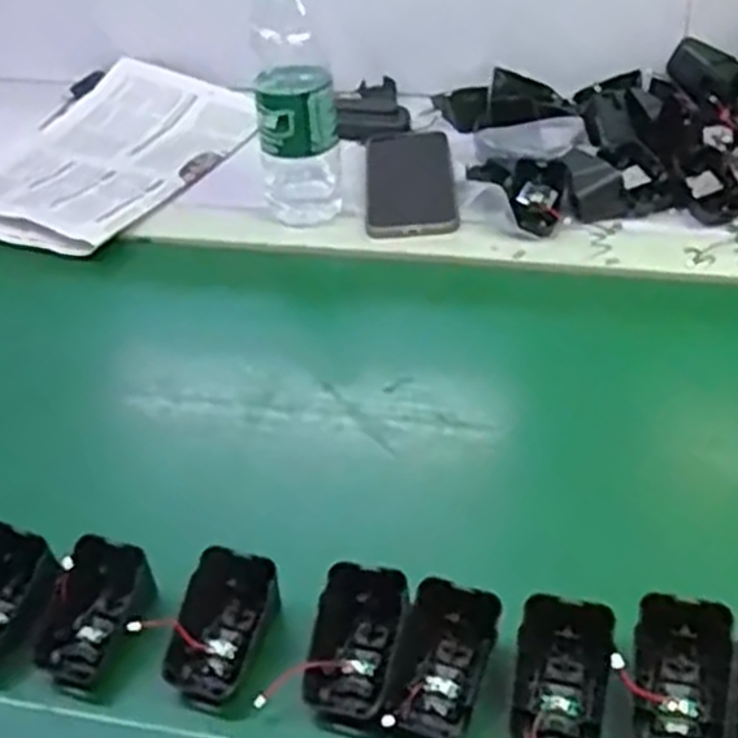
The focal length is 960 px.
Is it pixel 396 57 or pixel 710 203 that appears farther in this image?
pixel 396 57

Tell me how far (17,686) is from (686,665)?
1.110 ft

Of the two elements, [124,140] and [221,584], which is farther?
[124,140]

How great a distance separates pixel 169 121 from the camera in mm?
970

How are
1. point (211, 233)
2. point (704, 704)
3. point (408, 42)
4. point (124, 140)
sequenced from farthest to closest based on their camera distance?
point (408, 42)
point (124, 140)
point (211, 233)
point (704, 704)

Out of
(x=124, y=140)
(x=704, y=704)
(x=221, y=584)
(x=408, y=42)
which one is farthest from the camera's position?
(x=408, y=42)

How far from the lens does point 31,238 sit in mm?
809

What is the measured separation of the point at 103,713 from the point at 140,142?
0.612 metres

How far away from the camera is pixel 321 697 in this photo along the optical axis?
0.487 metres

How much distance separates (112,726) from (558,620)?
225mm

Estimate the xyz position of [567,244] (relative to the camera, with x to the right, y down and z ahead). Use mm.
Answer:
(157, -99, 750)

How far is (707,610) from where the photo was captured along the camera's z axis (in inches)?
18.14

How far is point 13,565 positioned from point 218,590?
118mm

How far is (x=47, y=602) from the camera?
20.52 inches

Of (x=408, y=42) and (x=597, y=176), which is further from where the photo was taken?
(x=408, y=42)

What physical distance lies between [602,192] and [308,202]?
24.9 centimetres

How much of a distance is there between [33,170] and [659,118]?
588mm

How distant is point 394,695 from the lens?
47.6cm

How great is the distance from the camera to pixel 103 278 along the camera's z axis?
875 millimetres

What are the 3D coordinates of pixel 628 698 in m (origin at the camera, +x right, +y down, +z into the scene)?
(0.121, 0.153, 0.457)

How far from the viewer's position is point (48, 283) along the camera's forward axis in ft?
2.943

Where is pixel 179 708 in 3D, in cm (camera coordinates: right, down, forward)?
(-9.5, 17.0, 50.4)

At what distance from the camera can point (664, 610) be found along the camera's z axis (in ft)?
1.533
